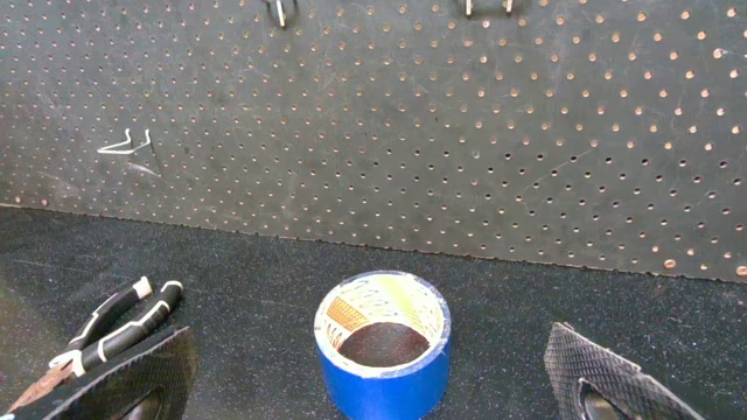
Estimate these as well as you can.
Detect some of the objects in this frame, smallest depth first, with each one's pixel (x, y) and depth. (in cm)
blue tape roll: [411, 391]; 22.2 cm
black pegboard: [604, 133]; 30.0 cm
black handled pliers: [89, 348]; 30.4 cm

